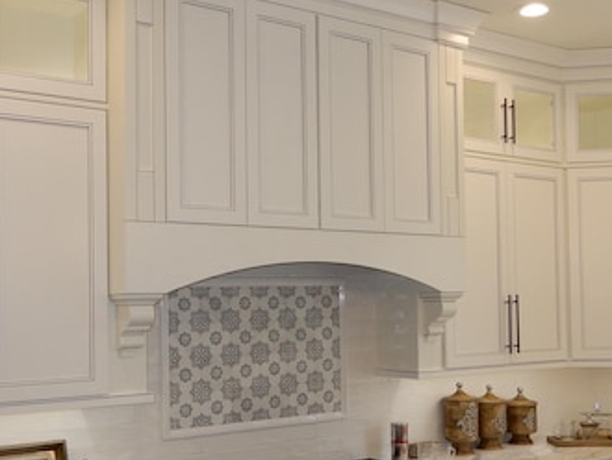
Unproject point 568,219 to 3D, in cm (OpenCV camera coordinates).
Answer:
(133, -5, 413)

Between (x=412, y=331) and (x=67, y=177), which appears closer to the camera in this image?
(x=67, y=177)

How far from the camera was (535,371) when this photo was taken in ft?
14.1

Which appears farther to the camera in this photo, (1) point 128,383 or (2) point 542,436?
(2) point 542,436

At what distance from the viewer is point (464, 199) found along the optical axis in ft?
11.8

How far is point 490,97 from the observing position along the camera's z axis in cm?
394

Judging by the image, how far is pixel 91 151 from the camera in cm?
270

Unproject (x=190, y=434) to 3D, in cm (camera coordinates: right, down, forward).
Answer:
(-45, 79, 310)

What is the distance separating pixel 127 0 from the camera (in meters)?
2.71

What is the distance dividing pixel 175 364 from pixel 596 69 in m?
2.61

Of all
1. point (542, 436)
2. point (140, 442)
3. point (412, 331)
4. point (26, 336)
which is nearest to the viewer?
point (26, 336)

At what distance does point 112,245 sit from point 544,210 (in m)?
2.27

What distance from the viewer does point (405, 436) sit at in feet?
11.7

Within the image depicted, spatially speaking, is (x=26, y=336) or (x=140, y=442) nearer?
(x=26, y=336)

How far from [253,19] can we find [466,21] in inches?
41.5

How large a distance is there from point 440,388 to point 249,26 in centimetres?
197

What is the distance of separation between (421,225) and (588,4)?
3.93 ft

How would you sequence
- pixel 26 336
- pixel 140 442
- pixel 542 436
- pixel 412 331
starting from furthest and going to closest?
pixel 542 436 > pixel 412 331 > pixel 140 442 > pixel 26 336

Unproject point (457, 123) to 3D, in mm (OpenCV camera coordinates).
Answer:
(654, -458, 3554)

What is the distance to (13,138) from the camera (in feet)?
8.40

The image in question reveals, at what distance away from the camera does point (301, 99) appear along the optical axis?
309 cm

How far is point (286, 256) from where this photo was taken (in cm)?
298

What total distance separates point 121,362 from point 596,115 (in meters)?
2.80
